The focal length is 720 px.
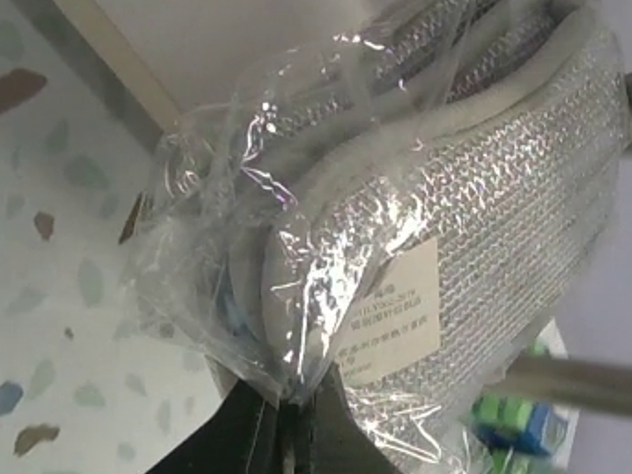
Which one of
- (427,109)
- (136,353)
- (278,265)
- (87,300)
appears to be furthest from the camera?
(136,353)

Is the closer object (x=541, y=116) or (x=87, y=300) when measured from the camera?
(x=541, y=116)

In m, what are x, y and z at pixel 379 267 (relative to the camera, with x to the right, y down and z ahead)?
(0.013, 0.006, 0.142)

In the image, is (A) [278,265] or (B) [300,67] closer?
(A) [278,265]

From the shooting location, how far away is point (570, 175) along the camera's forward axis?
184 mm

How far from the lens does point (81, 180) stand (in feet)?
0.934

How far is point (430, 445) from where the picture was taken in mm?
172

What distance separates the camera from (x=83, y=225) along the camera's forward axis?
0.939 feet

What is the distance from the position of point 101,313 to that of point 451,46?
0.193 metres

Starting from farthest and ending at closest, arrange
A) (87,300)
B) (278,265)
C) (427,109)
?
(87,300) → (427,109) → (278,265)

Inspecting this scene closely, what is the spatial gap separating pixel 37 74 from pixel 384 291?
183 millimetres

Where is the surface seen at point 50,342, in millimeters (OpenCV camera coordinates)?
(-102, 41, 275)

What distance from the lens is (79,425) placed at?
11.34 inches

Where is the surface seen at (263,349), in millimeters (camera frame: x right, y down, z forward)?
(-9, 20, 124)

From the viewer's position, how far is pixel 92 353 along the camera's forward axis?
29.2cm

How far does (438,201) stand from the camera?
15.1 cm

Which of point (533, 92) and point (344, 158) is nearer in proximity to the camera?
point (344, 158)

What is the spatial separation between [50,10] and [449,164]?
7.37 inches

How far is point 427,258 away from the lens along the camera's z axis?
0.500ft

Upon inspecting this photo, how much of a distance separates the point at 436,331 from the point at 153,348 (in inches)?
7.41

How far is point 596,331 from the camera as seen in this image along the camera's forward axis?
84.6 cm

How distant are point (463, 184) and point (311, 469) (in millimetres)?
86

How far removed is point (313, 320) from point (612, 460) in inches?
35.75
